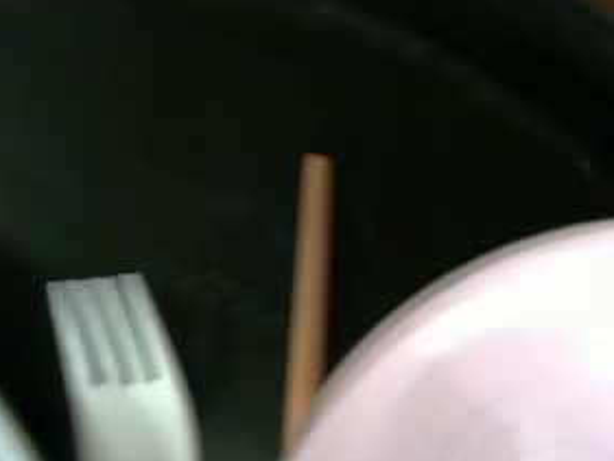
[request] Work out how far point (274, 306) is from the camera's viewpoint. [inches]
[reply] 6.3 in from the camera.
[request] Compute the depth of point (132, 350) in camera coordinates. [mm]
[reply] Maybe 159 mm.
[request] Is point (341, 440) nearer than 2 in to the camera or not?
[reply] no
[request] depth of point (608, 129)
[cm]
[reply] I'd say 15.0 cm.
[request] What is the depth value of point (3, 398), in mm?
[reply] That's 162 mm.
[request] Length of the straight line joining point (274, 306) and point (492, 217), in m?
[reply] Around 0.053 m.
